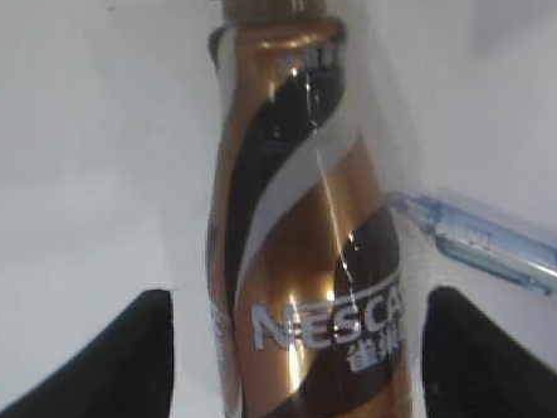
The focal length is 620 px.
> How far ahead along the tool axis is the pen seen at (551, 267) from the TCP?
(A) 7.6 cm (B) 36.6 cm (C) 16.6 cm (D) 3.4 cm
(A)
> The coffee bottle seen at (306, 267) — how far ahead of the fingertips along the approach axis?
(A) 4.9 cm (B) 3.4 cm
(B)
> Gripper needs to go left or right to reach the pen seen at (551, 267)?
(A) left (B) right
(B)
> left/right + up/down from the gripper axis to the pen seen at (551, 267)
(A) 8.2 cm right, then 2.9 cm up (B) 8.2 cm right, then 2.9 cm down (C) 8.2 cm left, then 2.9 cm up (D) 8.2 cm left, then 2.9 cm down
(B)
